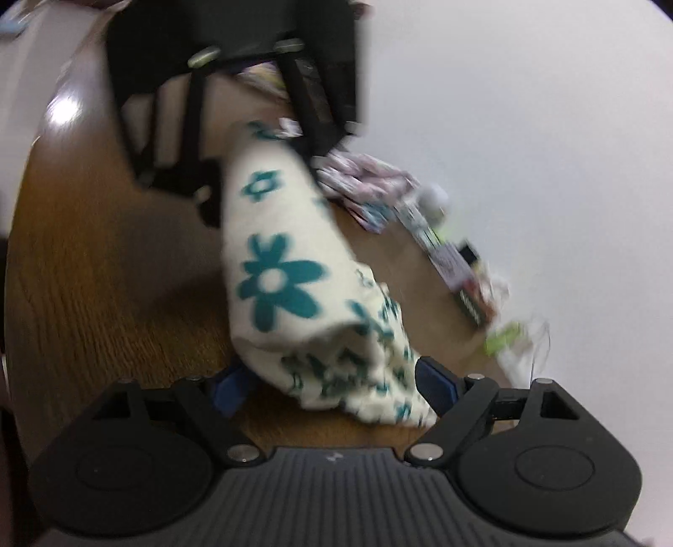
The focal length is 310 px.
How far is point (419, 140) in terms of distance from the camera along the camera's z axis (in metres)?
0.78

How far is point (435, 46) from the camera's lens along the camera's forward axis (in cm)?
71.0

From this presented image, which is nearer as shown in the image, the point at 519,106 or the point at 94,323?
the point at 94,323

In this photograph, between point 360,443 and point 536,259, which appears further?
point 536,259

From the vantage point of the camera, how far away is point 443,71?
70.9cm

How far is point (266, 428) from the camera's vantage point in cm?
15.5

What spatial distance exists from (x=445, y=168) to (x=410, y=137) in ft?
0.47

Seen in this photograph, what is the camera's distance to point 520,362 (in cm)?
58.8

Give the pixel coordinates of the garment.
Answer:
(286, 273)

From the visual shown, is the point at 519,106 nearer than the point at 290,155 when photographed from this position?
No

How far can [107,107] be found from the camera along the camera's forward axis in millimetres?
233

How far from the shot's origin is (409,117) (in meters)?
0.79

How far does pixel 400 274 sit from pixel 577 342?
491 millimetres

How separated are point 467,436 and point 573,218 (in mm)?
731

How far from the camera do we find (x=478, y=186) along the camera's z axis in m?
0.69

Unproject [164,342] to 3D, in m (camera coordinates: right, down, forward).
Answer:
(-0.093, 0.031, 0.147)

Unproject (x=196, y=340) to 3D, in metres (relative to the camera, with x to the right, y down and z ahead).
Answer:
(-0.080, 0.031, 0.163)

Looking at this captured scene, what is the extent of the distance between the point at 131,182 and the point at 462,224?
708 millimetres
